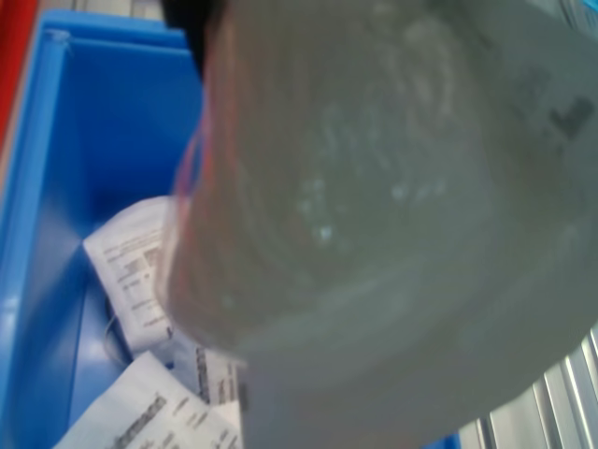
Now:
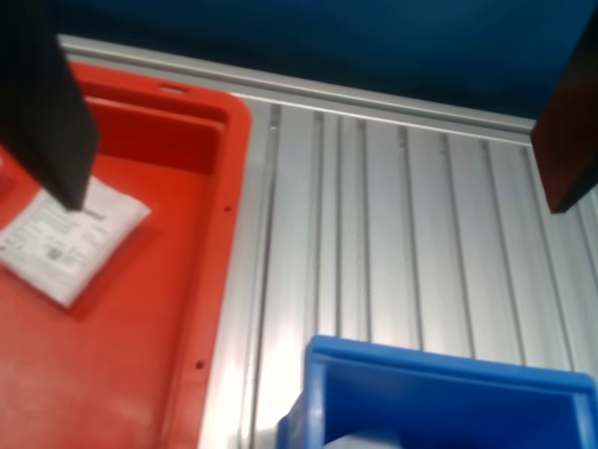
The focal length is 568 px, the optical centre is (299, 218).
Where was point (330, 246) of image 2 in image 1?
hidden
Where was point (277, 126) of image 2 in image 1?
out of view
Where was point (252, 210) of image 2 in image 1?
out of view
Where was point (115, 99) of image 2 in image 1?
out of view
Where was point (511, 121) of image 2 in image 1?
out of view
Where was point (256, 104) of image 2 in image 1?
out of view
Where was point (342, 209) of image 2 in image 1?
out of view
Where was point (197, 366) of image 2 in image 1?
out of view
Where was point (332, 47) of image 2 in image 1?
out of view
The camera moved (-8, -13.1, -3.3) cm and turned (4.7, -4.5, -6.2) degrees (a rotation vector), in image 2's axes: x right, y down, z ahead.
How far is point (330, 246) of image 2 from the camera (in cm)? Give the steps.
Match in image 1: hidden, so can't triangulate
Depth by eye ≈ 45.3 cm
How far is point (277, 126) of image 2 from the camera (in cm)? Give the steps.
Match in image 1: out of view, so can't triangulate
Depth by eye ≈ 51.0 cm
